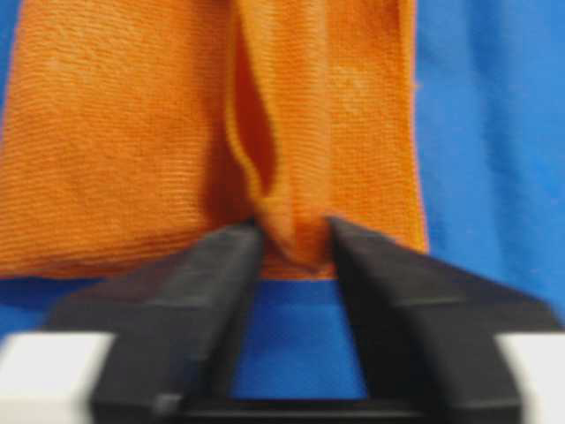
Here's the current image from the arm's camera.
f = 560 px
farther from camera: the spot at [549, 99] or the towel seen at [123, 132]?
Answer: spot at [549, 99]
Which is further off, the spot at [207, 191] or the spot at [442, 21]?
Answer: spot at [442, 21]
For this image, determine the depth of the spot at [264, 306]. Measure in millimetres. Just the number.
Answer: 179
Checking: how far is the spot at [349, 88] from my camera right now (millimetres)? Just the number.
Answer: 186
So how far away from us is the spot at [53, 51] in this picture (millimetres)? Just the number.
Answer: 174
